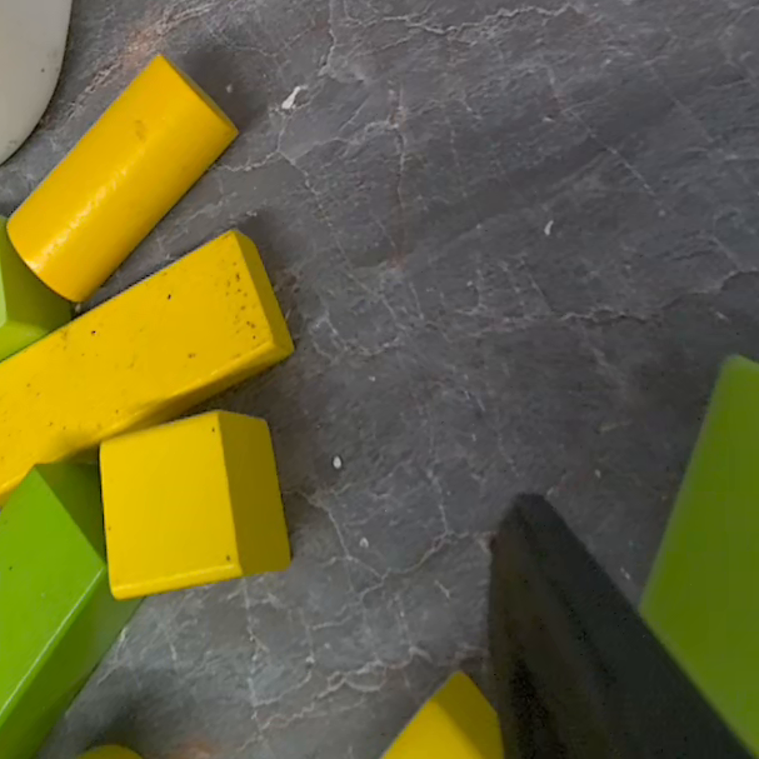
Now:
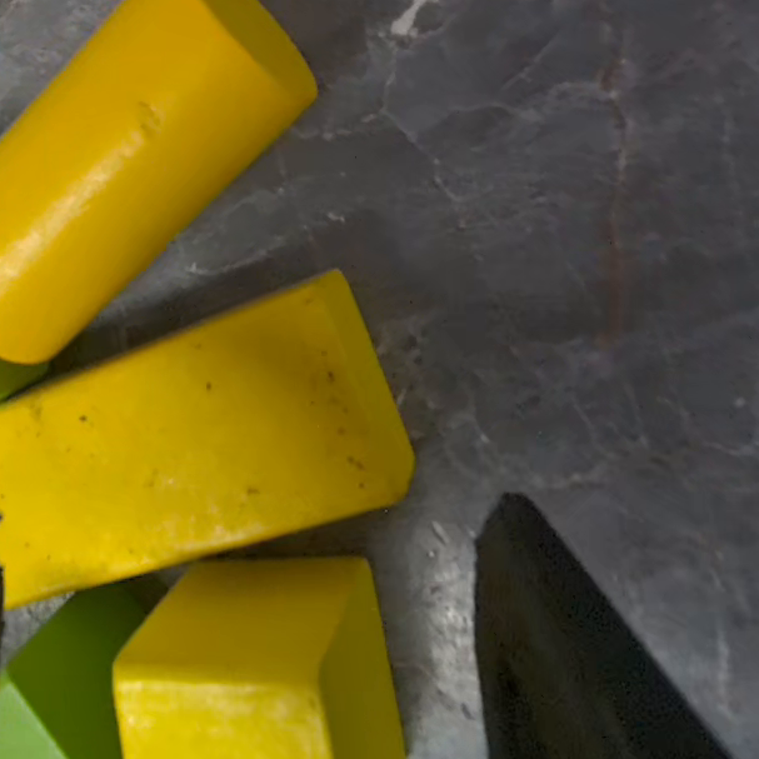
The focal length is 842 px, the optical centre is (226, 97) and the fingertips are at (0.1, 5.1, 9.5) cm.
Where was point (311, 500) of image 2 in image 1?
[226, 354]
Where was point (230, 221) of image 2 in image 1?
[190, 225]
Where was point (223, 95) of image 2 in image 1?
[189, 124]
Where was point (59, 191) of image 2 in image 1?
[97, 184]
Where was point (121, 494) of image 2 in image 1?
[113, 375]
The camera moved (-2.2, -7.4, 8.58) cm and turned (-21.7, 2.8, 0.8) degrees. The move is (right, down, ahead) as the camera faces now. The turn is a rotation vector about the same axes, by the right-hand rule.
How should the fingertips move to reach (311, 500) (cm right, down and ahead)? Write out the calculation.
In image 1: (226, 354)
Lens distortion: small
Without the rotation = (226, 354) rotated by (21.7, -2.8, -0.8) degrees = (186, 28)
Disparity in y = 28 - 500 = -472 px
Pixels from centre = 28 - 97 = -69 px
Depth = (focal length * move down - pixels from centre * move ahead) / disparity = (842 * (-7.4) - (-69) * 8.58) / (-472) = (-6230.8 - (-592.02)) / (-472) = -5638.78 / (-472) = 11.9 cm
Right of the camera: about 1.2 cm
Down from the camera: about 5.3 cm
From the fingertips = (right, down, depth) - fingertips = (1.2, 5.3, 11.9) - (0.1, 5.1, 9.5) = (1.1, 0.2, 2.4) cm
If I closed now, would that point be between the fingertips? no
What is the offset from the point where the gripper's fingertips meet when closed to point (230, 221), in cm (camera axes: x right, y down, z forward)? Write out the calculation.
In image 1: (190, 225)
Lens distortion: small
Without the rotation = (190, 225) rotated by (21.7, -2.8, -0.8) degrees = (147, -98)
Disparity in y = -98 - 221 = -319 px
Pixels from centre = -98 - 97 = -195 px
Depth = (focal length * move down - pixels from centre * move ahead) / disparity = (842 * (-7.4) - (-195) * 8.58) / (-319) = (-6230.8 - (-1673.1)) / (-319) = -4557.7 / (-319) = 14.3 cm
Right of the camera = (x - centre x) * depth / focal length = (230 - 226) * 14.3 / 842 = 0.1 cm
Down from the camera = (y - centre y) * depth / focal length = (221 - 97) * 14.3 / 842 = 2.1 cm
From the fingertips = (right, down, depth) - fingertips = (0.1, 2.1, 14.3) - (0.1, 5.1, 9.5) = (0.0, -3.0, 4.8) cm
If I closed now, would that point be between the fingertips? no
